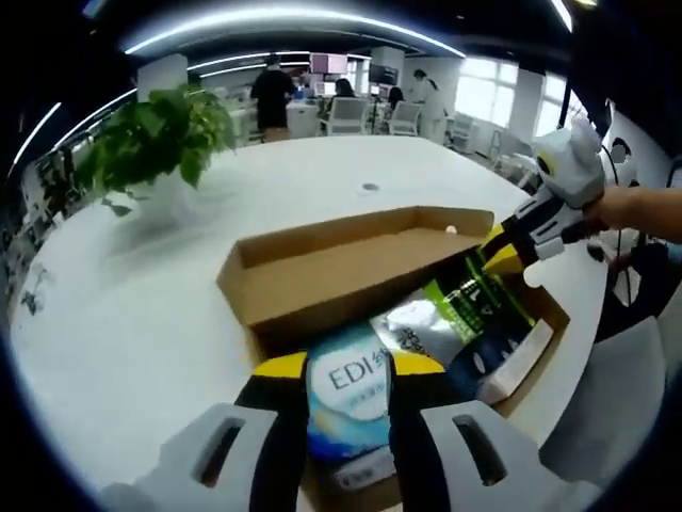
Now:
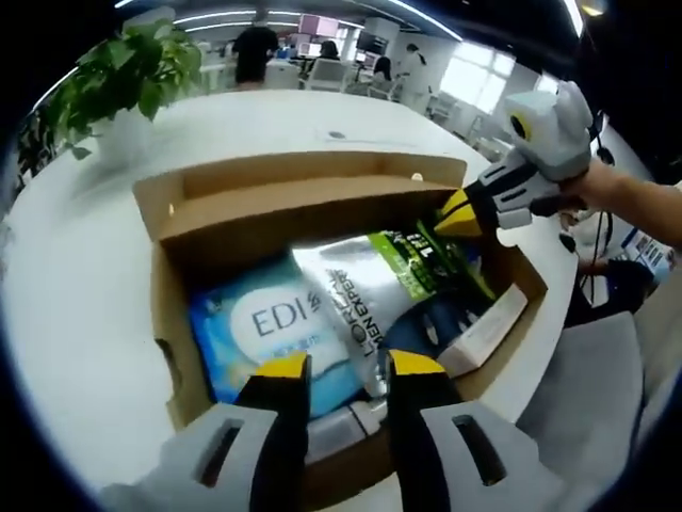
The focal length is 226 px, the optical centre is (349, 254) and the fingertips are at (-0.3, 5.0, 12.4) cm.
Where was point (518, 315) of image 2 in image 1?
[544, 346]
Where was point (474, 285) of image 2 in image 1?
[518, 314]
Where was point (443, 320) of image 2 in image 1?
[490, 354]
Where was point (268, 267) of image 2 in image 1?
[337, 332]
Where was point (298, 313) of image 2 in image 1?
[366, 368]
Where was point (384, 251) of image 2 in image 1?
[438, 303]
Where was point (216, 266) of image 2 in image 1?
[291, 334]
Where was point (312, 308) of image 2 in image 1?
[377, 364]
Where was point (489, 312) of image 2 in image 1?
[521, 346]
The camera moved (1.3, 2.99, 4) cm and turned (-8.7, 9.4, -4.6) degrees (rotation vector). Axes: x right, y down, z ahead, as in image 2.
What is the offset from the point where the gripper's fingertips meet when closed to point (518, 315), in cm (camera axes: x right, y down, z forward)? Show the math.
Match in image 1: (544, 346)
Lens distortion: too large to triangulate
Depth by eye ≈ 16.0 cm
Right of the camera ≈ 15.7 cm
Down from the camera ≈ 5.6 cm
From the fingertips = (right, down, depth) − fingertips = (15.7, 5.6, 16.0) − (-0.3, 5.0, 12.4) = (16.0, 0.6, 3.6) cm
Between the fingers? no
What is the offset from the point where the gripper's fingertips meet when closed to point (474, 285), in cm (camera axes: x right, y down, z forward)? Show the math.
Match in image 1: (518, 314)
Lens distortion: too large to triangulate
Depth by eye ≈ 18.8 cm
Right of the camera ≈ 11.8 cm
Down from the camera ≈ 2.9 cm
From the fingertips = (right, down, depth) − fingertips = (11.8, 2.9, 18.8) − (-0.3, 5.0, 12.4) = (12.1, -2.1, 6.4) cm
Between the fingers? no
